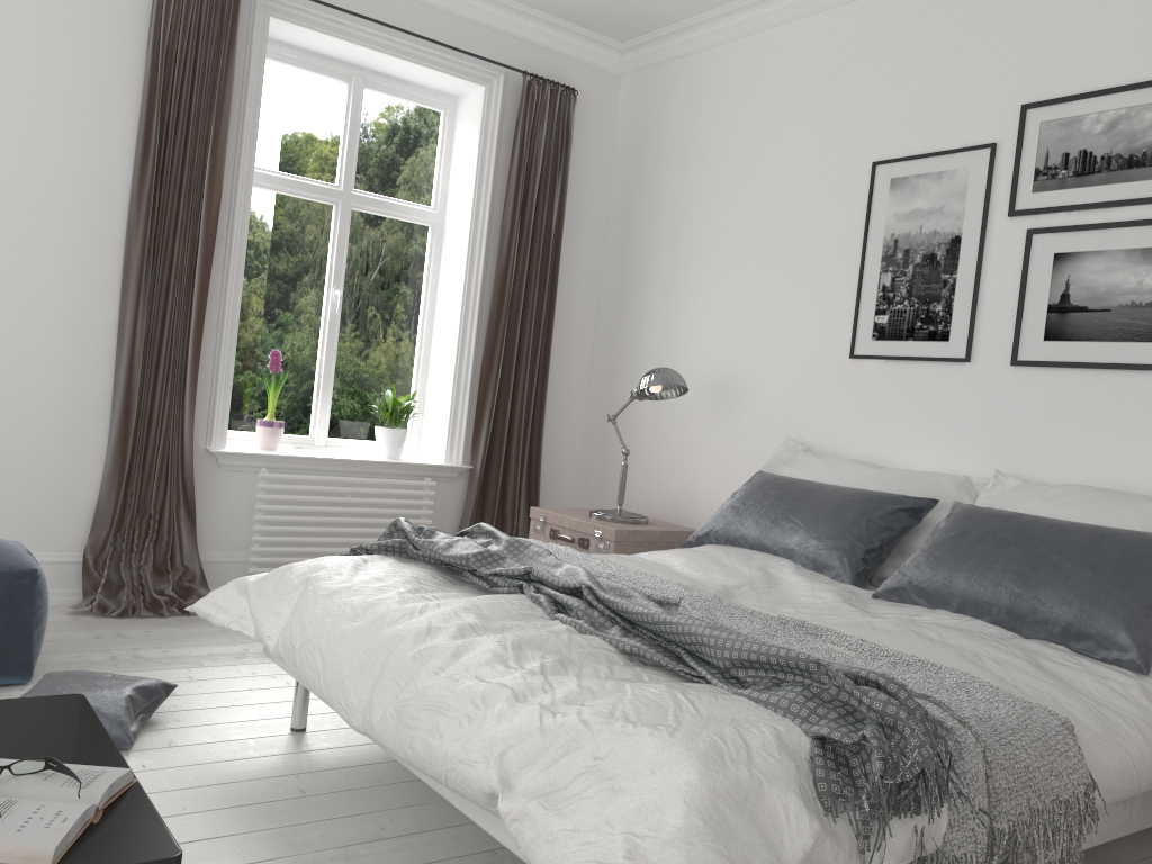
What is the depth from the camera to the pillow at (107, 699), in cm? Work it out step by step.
Edge pixels: (23, 696), (176, 685)
Real span across the view ≈ 42.6 cm
Apparent span = √((176 − 23)² + (696 − 685)²) = 153 px
Focal length ≈ 1000 px
Distance from the camera = focal length × real span / apparent span = 1000 × 42.6 / 153 = 278.4 cm
